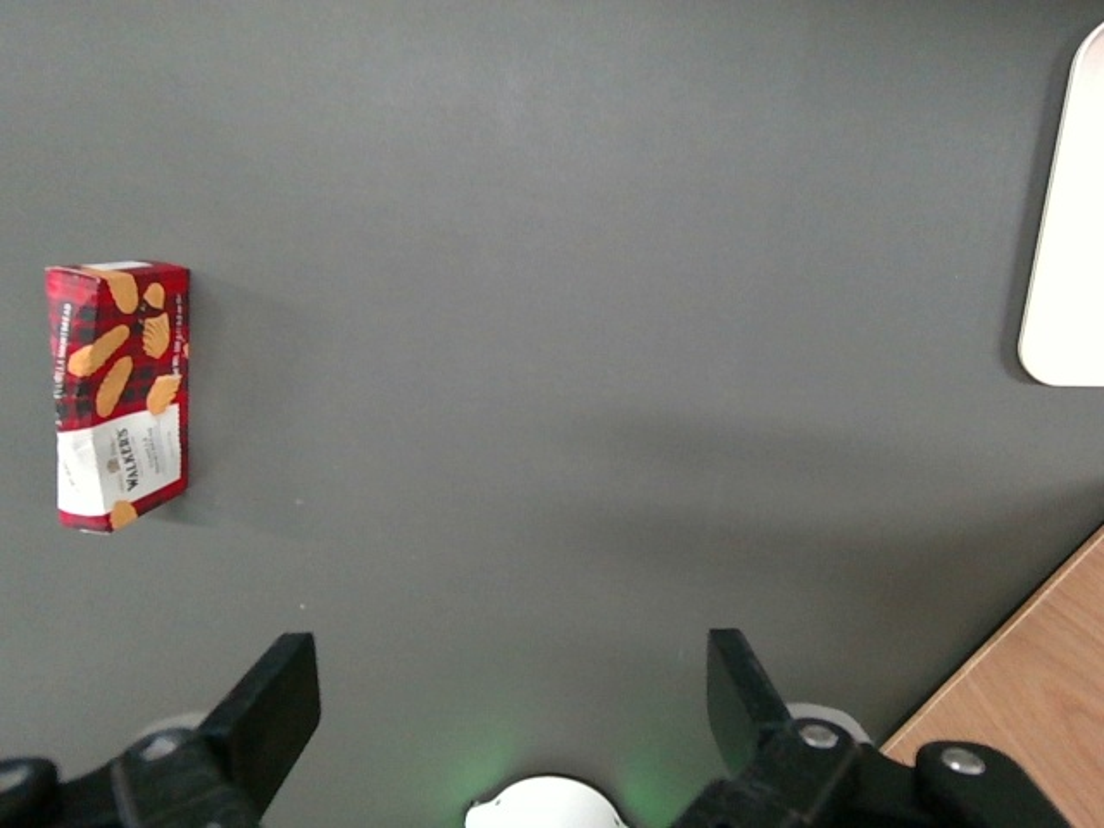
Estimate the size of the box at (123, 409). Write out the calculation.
Real size ~ 21.3 cm
Endpoints: (116, 263), (130, 521)
Size in pixels = sqrt((130 - 116)**2 + (521 - 263)**2) = 258 px
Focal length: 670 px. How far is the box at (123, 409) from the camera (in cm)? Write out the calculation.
Distance = focal length * real size / size in pixels = 670 * 21.3 / 258 = 55.3 cm
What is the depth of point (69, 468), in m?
0.524
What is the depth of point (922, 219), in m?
0.513
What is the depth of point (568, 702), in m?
0.666
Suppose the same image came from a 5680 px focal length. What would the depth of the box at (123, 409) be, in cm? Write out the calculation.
Distance = focal length * real size / size in pixels = 5680 * 21.3 / 258 = 468.9 cm
